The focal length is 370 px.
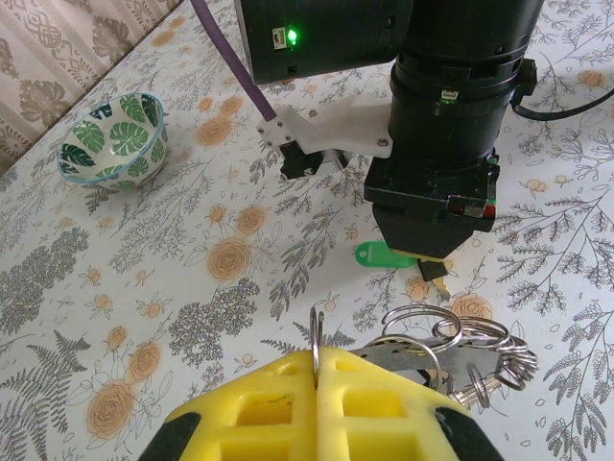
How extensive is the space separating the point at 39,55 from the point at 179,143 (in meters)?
0.266

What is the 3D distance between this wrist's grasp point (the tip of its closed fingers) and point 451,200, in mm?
121

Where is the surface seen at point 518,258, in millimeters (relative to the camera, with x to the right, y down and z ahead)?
(148, 20, 265)

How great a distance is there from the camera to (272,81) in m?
0.142

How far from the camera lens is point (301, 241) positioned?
32.0 centimetres

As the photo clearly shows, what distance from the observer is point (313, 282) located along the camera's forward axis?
29.7cm

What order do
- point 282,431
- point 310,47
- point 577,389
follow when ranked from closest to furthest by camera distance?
point 282,431, point 310,47, point 577,389

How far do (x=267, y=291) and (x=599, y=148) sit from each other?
0.941 ft

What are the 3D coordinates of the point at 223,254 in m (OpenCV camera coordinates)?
(-0.078, 0.020, 0.335)

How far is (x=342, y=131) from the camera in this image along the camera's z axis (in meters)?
0.214

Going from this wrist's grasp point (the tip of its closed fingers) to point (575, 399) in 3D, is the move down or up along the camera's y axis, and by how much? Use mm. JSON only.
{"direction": "down", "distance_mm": 63}

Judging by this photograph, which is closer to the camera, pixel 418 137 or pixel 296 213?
pixel 418 137

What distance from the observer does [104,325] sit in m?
0.329

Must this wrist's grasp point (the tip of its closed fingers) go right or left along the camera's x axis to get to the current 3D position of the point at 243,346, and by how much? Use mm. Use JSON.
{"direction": "left", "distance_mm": 53}

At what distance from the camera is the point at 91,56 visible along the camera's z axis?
55.6 cm

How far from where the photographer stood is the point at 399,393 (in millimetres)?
69

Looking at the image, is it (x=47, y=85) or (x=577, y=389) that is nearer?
(x=577, y=389)

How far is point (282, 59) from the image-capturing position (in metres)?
0.133

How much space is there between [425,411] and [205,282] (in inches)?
11.19

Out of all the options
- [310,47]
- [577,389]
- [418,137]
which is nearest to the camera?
[310,47]

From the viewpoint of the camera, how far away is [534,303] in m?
0.247

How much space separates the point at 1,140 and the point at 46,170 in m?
0.091

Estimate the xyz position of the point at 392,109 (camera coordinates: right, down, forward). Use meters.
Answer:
(0.043, -0.063, 0.195)

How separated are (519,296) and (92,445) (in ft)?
1.072

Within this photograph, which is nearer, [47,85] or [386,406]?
[386,406]

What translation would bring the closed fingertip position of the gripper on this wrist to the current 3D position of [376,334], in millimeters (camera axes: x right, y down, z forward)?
(45, 39, 170)

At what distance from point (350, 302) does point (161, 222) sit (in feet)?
0.697
